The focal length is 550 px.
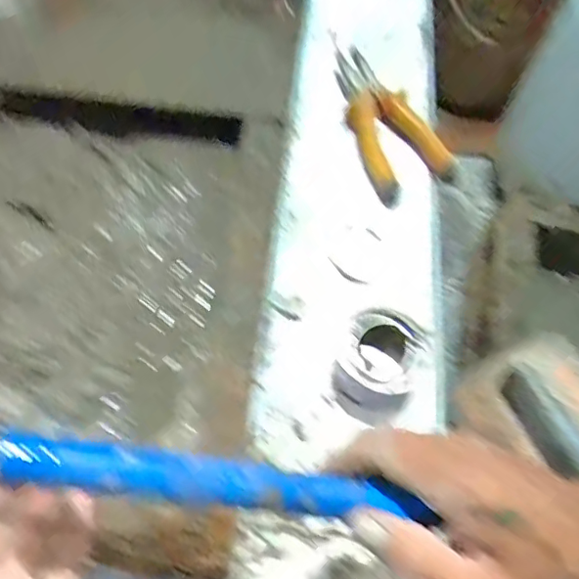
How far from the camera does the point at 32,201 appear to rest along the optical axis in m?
0.600

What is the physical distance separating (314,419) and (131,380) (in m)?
0.197

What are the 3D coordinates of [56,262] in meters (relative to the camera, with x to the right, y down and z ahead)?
(-0.244, -0.028, 0.578)

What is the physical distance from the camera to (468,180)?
0.838 m

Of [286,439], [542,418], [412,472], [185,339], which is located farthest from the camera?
[185,339]

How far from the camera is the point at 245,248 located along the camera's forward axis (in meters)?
0.544

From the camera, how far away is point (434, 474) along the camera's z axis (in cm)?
23.8

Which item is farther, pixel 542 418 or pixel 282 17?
pixel 282 17

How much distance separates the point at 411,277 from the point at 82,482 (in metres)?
0.353

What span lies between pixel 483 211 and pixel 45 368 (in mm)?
563

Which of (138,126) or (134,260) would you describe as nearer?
(134,260)

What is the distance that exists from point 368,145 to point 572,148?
0.663ft

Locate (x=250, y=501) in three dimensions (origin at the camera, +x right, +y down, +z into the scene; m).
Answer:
(-0.016, 0.089, 0.232)

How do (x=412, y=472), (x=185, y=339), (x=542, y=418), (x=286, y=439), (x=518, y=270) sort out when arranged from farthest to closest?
(x=518, y=270)
(x=185, y=339)
(x=542, y=418)
(x=286, y=439)
(x=412, y=472)

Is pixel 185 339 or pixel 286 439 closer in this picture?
pixel 286 439

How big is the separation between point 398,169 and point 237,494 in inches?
15.88

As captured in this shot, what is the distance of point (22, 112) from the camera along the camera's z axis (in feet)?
2.192

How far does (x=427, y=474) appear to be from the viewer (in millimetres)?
238

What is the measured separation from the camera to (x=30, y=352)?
0.557 m

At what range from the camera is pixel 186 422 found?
528 millimetres

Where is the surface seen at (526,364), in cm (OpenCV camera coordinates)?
(21.4, 6.7, 49.7)

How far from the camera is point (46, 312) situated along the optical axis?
566 millimetres

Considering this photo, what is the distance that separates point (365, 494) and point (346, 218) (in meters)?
0.324
